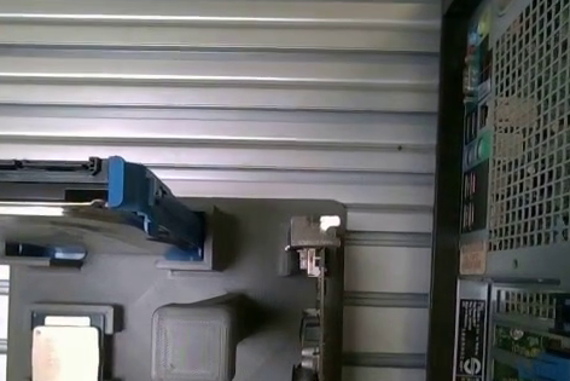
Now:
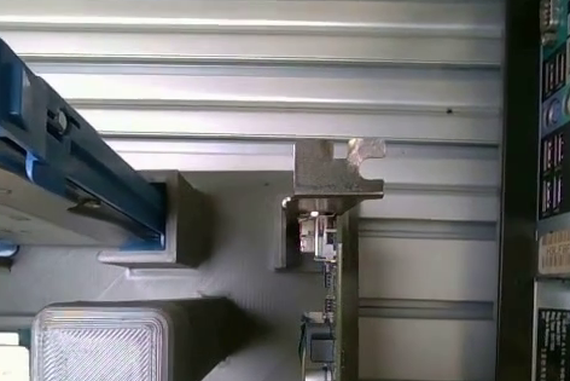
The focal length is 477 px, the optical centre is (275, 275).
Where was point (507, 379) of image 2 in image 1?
[439, 350]
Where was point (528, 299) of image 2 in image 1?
[452, 292]
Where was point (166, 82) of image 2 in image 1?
[185, 129]
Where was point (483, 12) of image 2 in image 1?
[425, 71]
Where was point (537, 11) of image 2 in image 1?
[461, 78]
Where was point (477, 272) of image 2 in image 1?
[420, 271]
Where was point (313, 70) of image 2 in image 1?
[297, 118]
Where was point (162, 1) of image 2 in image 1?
[181, 66]
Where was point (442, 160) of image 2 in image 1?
[395, 186]
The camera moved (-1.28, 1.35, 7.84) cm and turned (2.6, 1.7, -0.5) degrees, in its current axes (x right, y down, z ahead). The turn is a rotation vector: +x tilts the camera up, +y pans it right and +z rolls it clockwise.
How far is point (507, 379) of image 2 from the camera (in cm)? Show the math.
In image 1: (439, 350)
Lens distortion: small
With the camera's turn undone = (439, 350) rotated by (-2.6, -1.7, 0.5) degrees = (424, 373)
Shift in x = 424 - 507 = -83 px
Pixels from centre = 424 - 275 = 149 px
Depth = (focal length * move right - pixels from centre * move ahead) / shift = (477 * (-1.28) - 149 * 7.84) / (-83) = (-610.56 - 1168.16) / (-83) = -1778.72 / (-83) = 21.4 cm
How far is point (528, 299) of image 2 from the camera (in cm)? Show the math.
In image 1: (452, 292)
Lens distortion: small
With the camera's turn undone = (452, 292) rotated by (-2.6, -1.7, 0.5) degrees = (436, 315)
Shift in x = 436 - 528 = -92 px
Pixels from centre = 436 - 275 = 161 px
Depth = (focal length * move right - pixels from centre * move ahead) / shift = (477 * (-1.28) - 161 * 7.84) / (-92) = (-610.56 - 1262.24) / (-92) = -1872.8 / (-92) = 20.4 cm
